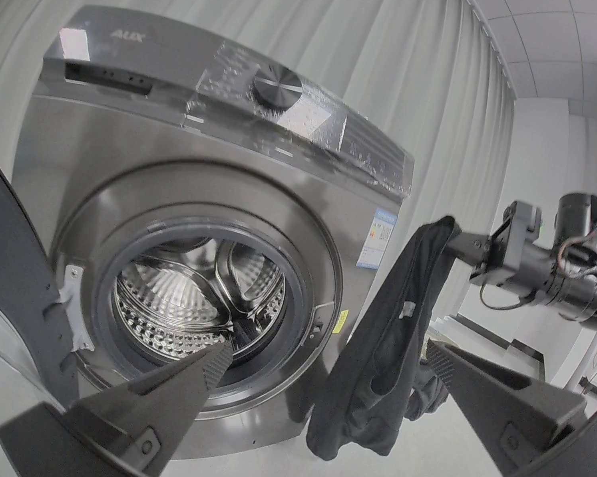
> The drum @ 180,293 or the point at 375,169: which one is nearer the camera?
point at 375,169
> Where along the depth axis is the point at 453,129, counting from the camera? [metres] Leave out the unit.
0.988
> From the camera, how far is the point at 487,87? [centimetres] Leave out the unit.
106.2
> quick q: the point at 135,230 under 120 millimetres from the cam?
Nope.
